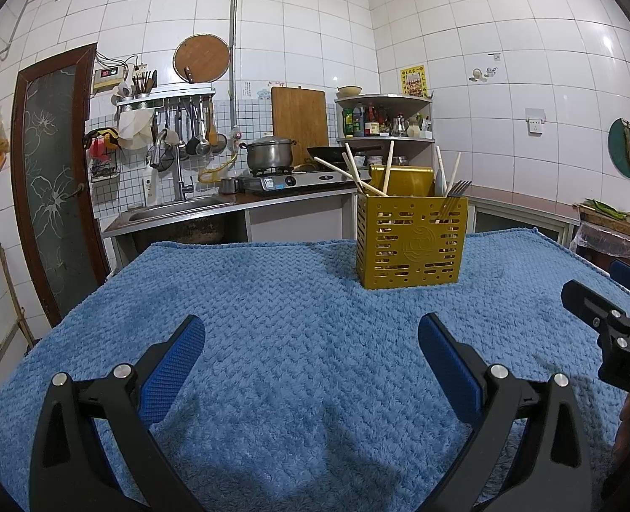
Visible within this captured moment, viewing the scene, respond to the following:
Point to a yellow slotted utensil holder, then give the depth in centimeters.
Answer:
(411,243), 33.1 centimeters

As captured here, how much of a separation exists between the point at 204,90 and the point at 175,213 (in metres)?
0.82

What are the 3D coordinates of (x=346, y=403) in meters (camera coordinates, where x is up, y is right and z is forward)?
(-0.117, 0.025, 0.182)

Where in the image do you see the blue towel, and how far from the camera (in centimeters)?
[293,312], 31.0 centimeters

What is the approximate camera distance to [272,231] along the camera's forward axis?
3.929 feet

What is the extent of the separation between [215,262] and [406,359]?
0.36m

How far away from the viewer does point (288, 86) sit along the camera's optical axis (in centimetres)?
151.8

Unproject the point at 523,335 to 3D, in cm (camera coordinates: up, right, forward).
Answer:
(-9.6, 24.2, 21.9)

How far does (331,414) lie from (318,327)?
0.12 m

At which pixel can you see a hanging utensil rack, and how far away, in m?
[177,93], 1.079 m

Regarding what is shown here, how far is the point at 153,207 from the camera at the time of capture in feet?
3.77

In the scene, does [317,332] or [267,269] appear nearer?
[317,332]

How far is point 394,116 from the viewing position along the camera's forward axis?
1.75 metres

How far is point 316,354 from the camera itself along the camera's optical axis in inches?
9.43

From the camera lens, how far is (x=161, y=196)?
1278 millimetres

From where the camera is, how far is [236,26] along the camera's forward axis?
3.801 ft

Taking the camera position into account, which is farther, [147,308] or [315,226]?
[315,226]

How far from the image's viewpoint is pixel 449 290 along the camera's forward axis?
0.33m

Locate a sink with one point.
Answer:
(175, 209)

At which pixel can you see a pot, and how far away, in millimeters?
(267, 153), 1216 millimeters

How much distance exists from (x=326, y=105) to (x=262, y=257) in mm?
1683

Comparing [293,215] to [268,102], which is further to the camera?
[268,102]
